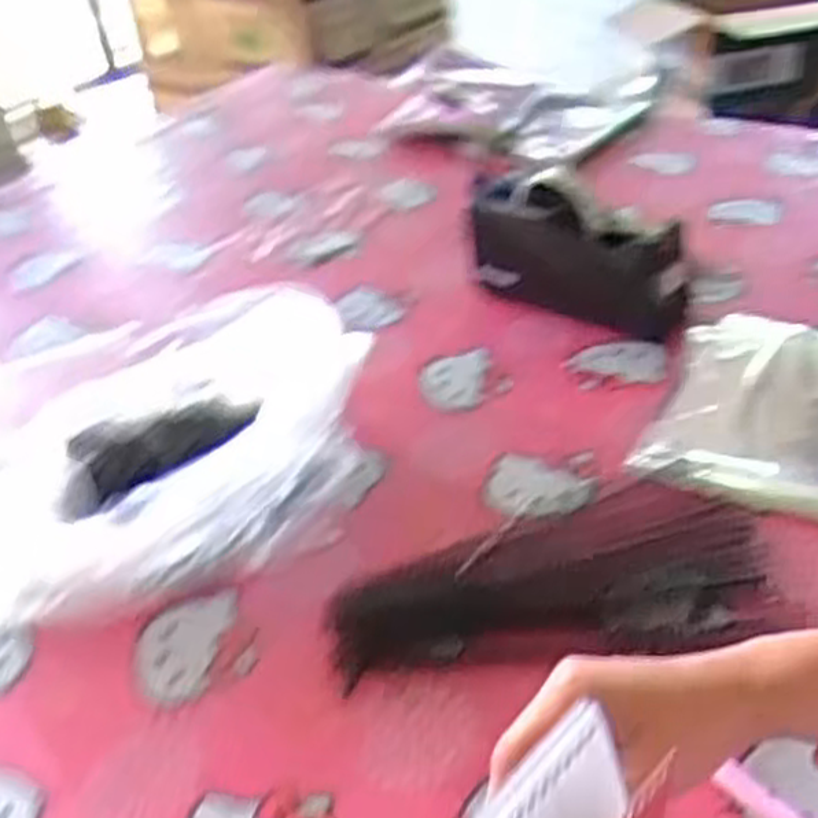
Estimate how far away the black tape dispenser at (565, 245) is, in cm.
90.1
